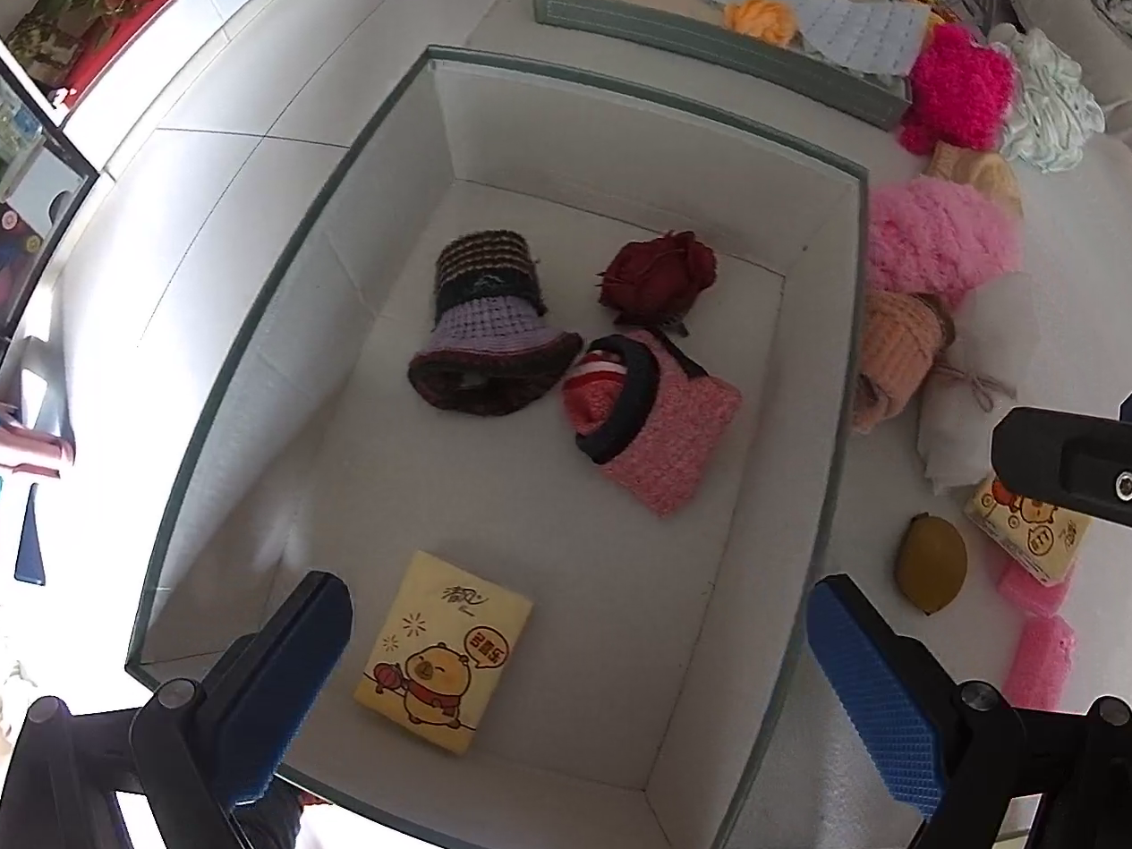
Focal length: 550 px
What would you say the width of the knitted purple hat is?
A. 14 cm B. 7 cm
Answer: B
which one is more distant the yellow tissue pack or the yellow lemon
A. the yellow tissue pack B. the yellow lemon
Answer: B
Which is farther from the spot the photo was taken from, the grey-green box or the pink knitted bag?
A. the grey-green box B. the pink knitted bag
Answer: B
